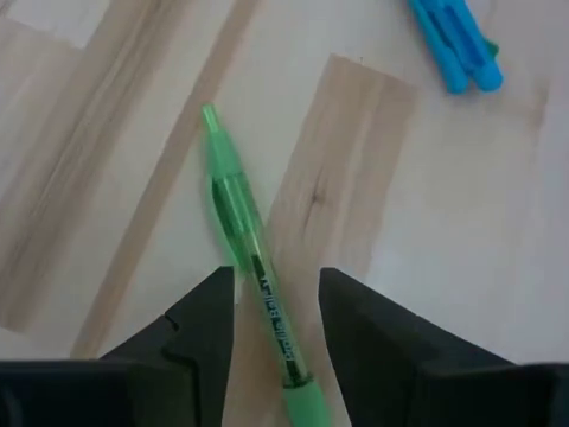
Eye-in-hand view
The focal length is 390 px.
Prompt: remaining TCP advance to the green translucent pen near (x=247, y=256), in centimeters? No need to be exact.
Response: About 2 cm.

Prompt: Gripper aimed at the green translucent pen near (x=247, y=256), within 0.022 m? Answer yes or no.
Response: Yes.

